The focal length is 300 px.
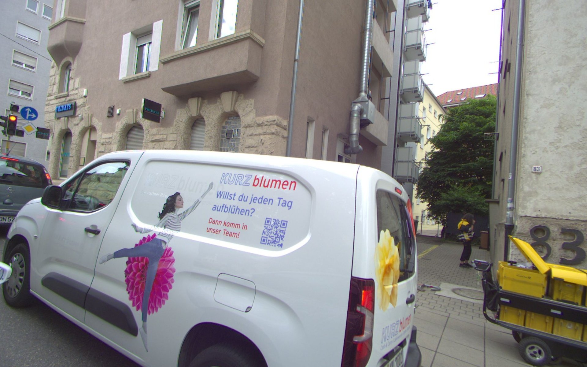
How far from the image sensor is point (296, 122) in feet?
27.5

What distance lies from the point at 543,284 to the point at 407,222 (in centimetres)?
289

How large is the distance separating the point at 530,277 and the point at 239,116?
23.3ft

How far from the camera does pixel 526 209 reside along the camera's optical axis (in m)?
4.84

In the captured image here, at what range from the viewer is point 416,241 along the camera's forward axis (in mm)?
2114

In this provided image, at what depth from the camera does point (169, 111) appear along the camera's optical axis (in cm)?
1009

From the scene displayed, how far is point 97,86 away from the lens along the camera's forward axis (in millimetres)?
12842

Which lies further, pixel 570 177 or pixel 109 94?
pixel 109 94

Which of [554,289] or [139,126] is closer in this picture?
[554,289]

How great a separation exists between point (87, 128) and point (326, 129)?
10678 mm

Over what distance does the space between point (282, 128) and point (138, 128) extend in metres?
6.65

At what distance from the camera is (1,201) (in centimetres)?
557

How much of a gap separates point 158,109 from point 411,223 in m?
9.98

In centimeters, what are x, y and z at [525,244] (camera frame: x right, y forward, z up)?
(291, 381, -64)

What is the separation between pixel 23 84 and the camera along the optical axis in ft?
93.6

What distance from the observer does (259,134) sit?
7853 mm

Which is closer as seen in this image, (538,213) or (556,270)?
(556,270)

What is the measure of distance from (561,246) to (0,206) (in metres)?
9.48

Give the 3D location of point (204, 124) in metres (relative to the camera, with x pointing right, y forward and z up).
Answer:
(-2.86, 9.56, 2.07)

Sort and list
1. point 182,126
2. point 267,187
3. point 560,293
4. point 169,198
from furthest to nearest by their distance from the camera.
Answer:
point 182,126, point 560,293, point 169,198, point 267,187

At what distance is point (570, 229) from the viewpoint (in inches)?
176

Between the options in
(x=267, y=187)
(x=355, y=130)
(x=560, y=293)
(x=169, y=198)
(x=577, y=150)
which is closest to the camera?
(x=267, y=187)

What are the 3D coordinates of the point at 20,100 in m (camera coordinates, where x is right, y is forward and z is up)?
(-25.78, 28.40, 8.25)
